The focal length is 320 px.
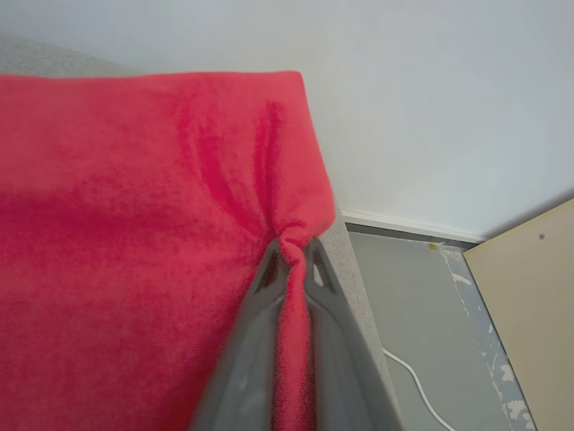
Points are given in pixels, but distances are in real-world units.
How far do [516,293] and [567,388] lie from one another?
20.5 cm

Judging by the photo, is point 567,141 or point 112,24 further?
point 567,141

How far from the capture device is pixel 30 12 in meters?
0.282

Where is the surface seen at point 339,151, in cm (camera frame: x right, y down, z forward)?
(7.9, -9.4, 46.6)

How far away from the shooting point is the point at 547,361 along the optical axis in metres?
0.568

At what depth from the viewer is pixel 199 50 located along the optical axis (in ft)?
1.076

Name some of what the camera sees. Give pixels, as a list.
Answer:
- white cable (422, 394)
- grey floor (409, 303)

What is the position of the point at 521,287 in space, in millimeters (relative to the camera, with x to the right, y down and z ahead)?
(526, 159, 653)

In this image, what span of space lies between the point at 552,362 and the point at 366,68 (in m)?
0.663

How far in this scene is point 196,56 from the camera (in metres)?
0.332

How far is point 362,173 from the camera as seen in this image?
1.674 ft

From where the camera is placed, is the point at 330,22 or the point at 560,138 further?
the point at 560,138

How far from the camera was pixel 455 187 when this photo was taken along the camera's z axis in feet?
1.910

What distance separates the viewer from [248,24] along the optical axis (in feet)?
1.025

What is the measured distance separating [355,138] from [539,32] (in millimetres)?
241

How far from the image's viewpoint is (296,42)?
331mm

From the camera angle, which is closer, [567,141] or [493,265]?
[567,141]

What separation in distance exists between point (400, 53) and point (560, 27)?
0.630 ft
